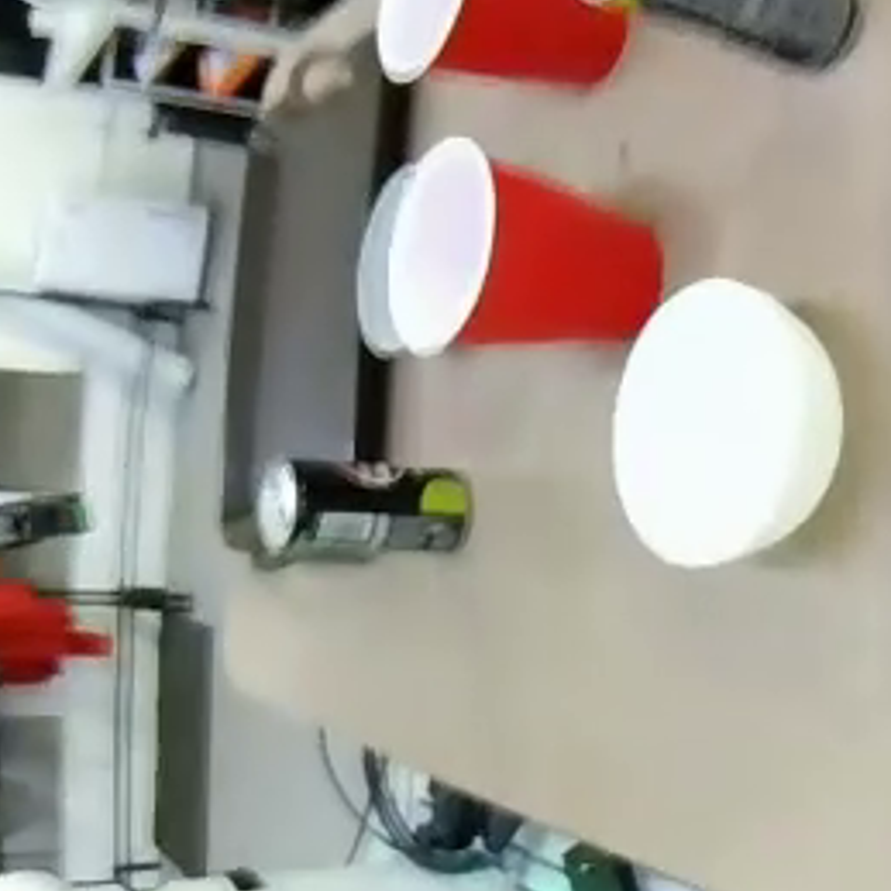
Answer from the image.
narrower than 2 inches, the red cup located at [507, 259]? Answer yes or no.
No
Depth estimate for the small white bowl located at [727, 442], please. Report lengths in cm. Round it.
That's 48 centimeters.
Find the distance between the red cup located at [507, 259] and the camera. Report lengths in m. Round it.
The depth is 0.52 meters.
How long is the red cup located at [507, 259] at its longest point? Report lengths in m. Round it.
Maybe 0.13 meters.
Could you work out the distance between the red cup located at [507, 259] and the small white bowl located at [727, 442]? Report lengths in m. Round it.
I'd say 0.13 meters.
